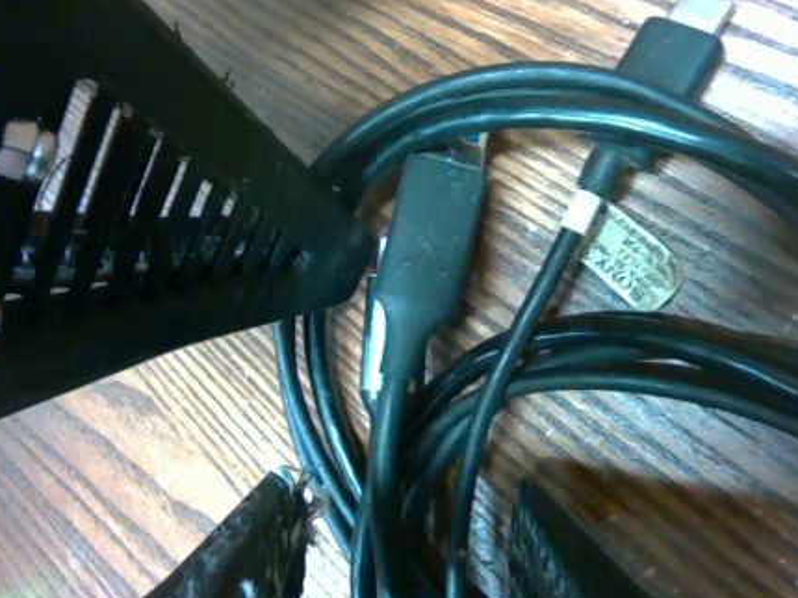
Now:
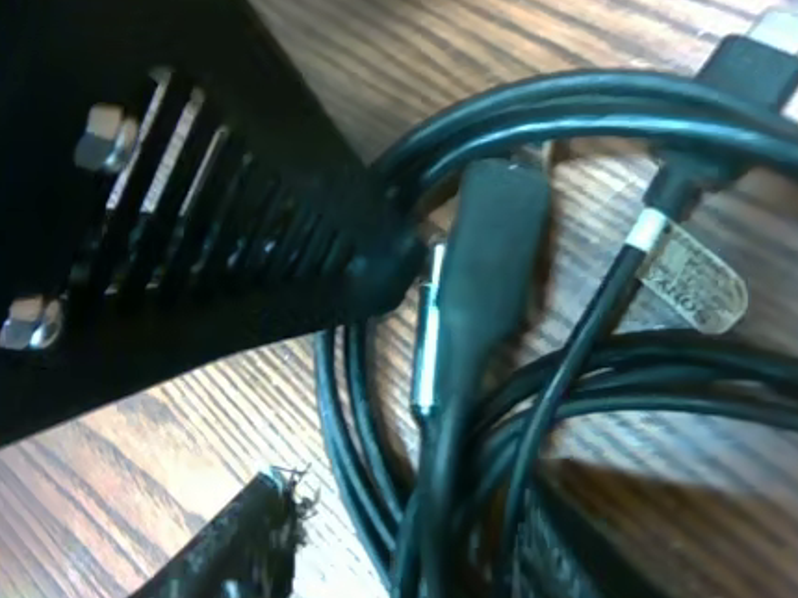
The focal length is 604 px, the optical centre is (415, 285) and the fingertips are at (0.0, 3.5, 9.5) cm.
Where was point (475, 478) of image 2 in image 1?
[425, 457]
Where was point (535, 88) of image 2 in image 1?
[461, 83]
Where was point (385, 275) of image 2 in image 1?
[334, 267]
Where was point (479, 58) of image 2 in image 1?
[423, 55]
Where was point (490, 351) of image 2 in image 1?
[431, 337]
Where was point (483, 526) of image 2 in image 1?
[437, 505]
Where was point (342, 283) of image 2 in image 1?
[290, 276]
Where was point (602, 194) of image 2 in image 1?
[538, 182]
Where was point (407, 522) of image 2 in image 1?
[364, 500]
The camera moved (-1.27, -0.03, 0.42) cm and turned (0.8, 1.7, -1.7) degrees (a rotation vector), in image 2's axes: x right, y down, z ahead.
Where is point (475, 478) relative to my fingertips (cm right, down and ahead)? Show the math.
Match in image 1: (425, 457)
Lens distortion: small
Corrected for the turn = (425, 457) rotated by (-0.8, -1.7, 1.7) degrees = (402, 466)
Shift in x = 402 - 475 = -73 px
Pixels from centre = 402 - 415 = -13 px
Depth = (focal length * move right - pixels from centre * move ahead) / shift = (604 * (-1.27) - (-13) * 0.42) / (-73) = (-767.08 - (-5.46)) / (-73) = -761.62 / (-73) = 10.4 cm
Right of the camera = (x - centre x) * depth / focal length = (475 - 415) * 10.4 / 604 = 1.0 cm
Down from the camera = (y - centre y) * depth / focal length = (478 - 285) * 10.4 / 604 = 3.3 cm
Offset = (right, down, depth) - fingertips = (1.0, 3.3, 10.4) - (0.0, 3.5, 9.5) = (1.0, -0.2, 0.9) cm
Would the fingertips close on that exact spot? maybe
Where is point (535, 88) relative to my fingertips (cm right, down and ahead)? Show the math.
Match in image 1: (461, 83)
Lens distortion: small
Corrected for the turn = (461, 83) rotated by (-0.8, -1.7, 1.7) degrees = (449, 94)
Shift in x = 449 - 535 = -86 px
Pixels from centre = 449 - 415 = 34 px
Depth = (focal length * move right - pixels from centre * move ahead) / shift = (604 * (-1.27) - 34 * 0.42) / (-86) = (-767.08 - 14.28) / (-86) = -781.36 / (-86) = 9.1 cm
Right of the camera = (x - centre x) * depth / focal length = (535 - 415) * 9.1 / 604 = 1.8 cm
Down from the camera = (y - centre y) * depth / focal length = (88 - 285) * 9.1 / 604 = -3.0 cm
Offset = (right, down, depth) - fingertips = (1.8, -3.0, 9.1) - (0.0, 3.5, 9.5) = (1.8, -6.5, -0.4) cm
Would the fingertips close on that exact spot? no
